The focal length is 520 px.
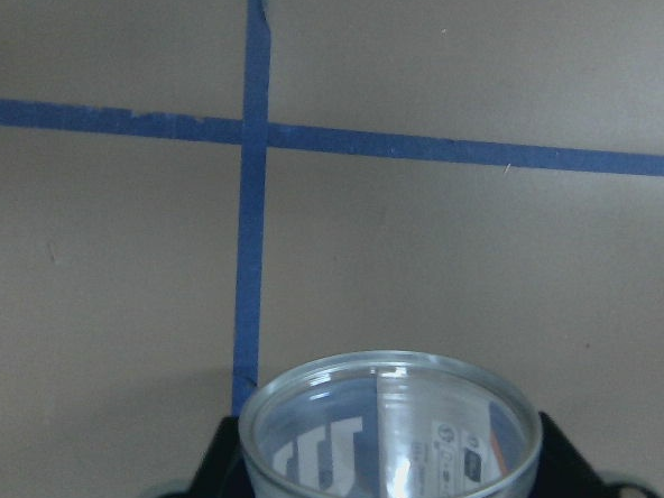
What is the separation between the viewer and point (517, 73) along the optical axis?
0.736 feet

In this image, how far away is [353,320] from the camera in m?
0.216

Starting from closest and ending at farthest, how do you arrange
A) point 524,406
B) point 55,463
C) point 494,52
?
point 524,406 → point 55,463 → point 494,52

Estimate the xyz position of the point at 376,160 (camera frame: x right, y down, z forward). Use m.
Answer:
(0.018, -0.036, 0.215)

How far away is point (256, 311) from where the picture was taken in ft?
0.685

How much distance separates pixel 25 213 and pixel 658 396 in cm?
28.5

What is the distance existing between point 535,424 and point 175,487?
140 mm

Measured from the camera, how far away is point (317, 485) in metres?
0.164

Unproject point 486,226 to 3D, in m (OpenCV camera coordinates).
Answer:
(0.067, -0.010, 0.225)

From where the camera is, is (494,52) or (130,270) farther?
(494,52)

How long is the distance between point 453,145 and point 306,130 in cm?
6.3

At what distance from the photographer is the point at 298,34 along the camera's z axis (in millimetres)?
207

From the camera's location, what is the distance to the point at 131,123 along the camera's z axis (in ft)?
0.649

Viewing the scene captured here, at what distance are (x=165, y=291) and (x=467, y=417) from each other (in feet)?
0.392

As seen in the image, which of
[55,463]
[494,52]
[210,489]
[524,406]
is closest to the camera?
[210,489]

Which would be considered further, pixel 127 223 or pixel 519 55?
pixel 519 55

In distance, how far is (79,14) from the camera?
0.193m

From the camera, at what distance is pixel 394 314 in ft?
0.718

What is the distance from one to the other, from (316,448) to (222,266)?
0.260ft

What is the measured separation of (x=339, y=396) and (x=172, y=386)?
0.245 ft

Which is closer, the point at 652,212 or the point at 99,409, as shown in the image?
the point at 99,409

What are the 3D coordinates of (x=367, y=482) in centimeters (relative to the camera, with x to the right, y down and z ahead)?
(1.1, 7.5, 16.6)

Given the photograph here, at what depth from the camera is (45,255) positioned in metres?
0.194
